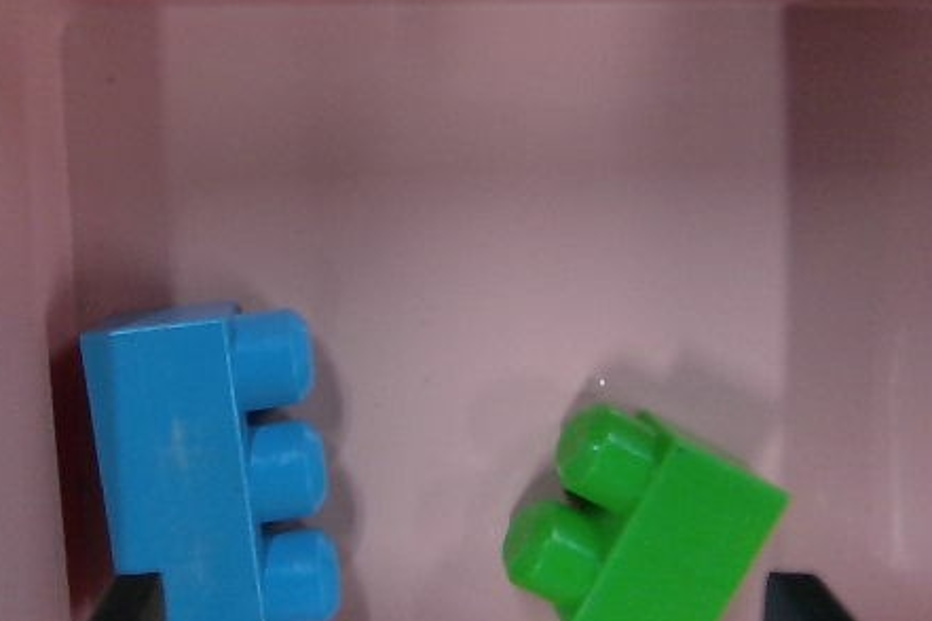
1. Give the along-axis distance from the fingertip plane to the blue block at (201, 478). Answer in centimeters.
11.0 cm
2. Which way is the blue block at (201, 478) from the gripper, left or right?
left
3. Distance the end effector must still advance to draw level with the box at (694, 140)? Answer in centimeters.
16.4 cm
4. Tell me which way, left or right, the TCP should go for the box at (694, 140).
right
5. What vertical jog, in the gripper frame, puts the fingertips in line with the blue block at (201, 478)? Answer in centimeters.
down: 2.3 cm
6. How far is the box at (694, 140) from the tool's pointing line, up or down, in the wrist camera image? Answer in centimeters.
up: 7.0 cm
